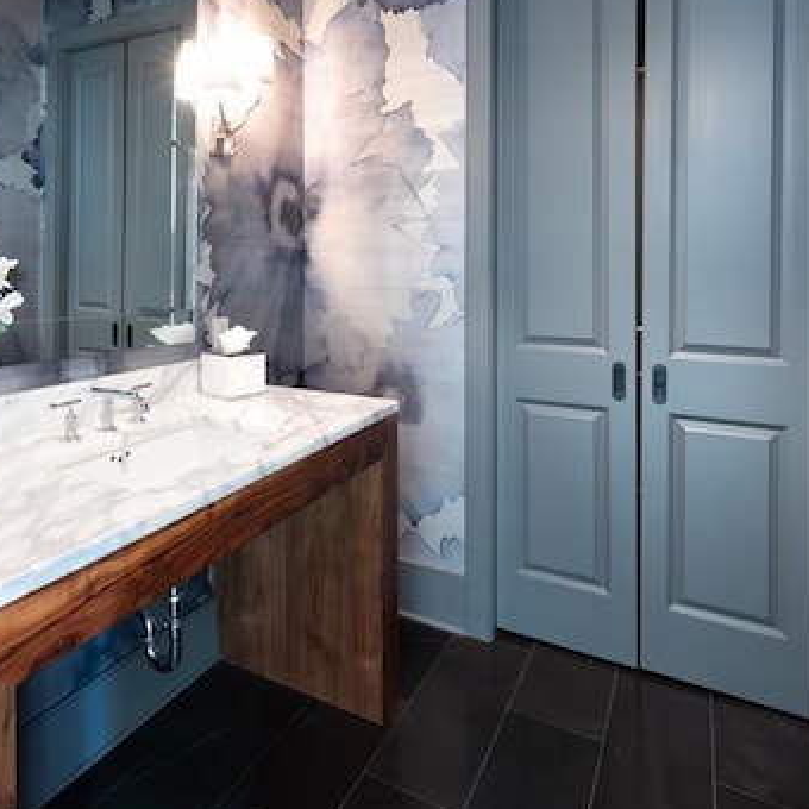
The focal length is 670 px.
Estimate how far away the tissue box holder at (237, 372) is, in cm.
198.3
